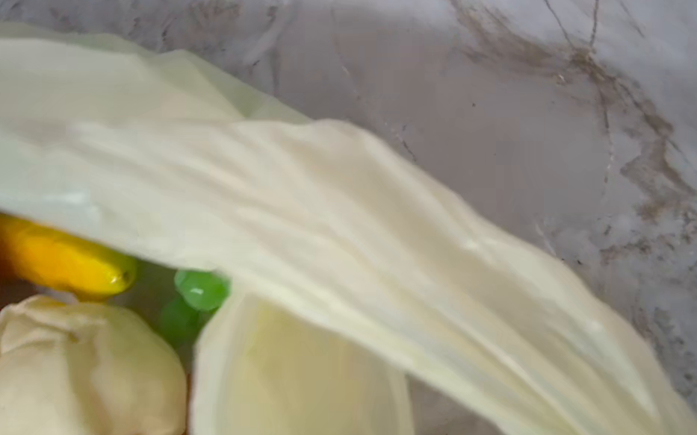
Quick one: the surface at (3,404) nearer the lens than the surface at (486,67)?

Yes.

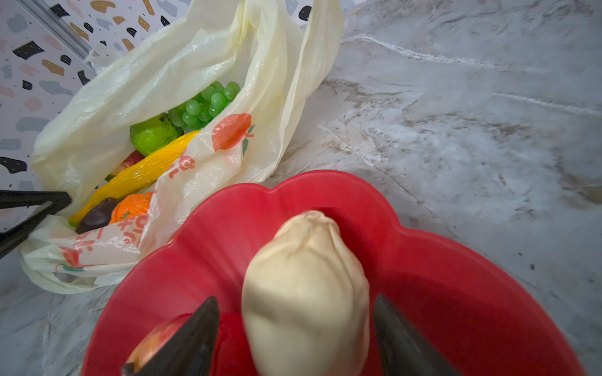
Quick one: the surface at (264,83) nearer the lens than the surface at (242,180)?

Yes.

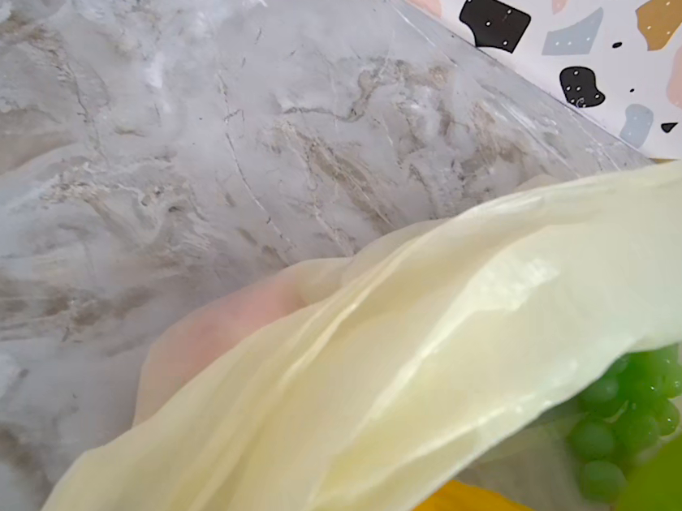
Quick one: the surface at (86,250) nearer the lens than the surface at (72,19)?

Yes.

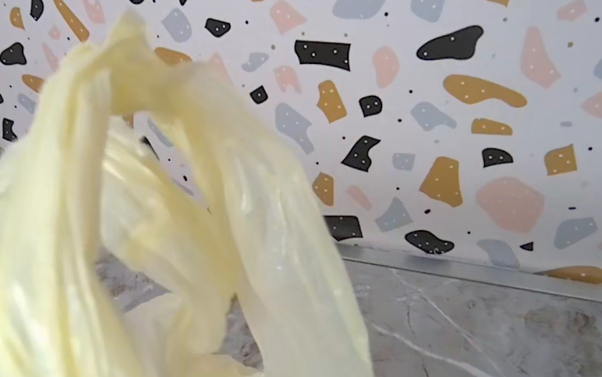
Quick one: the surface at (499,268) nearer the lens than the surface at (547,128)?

No.

